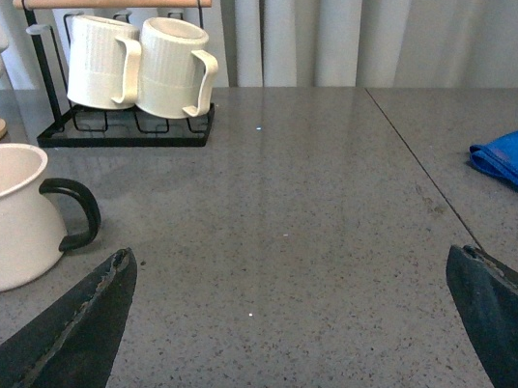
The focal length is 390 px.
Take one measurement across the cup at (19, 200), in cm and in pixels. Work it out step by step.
Physical size ≈ 11.3 cm
Opposite edges: (19, 144), (19, 285)
Size in pixels = 285 − 144 = 141 px
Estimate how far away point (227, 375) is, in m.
0.237
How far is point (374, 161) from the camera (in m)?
0.470
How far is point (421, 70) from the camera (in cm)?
73.2
